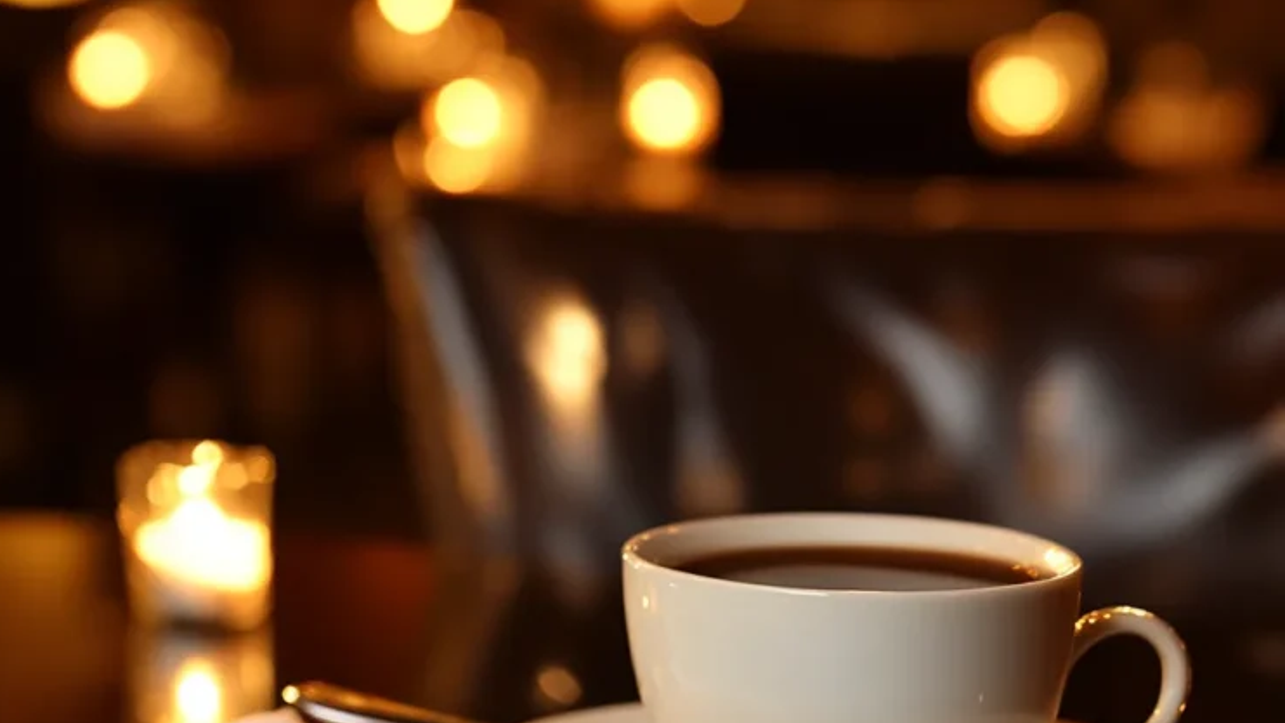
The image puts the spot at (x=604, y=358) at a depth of 1.33 metres.
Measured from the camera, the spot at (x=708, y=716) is 0.75 metres away.
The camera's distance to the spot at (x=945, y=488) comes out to 1.30 metres.
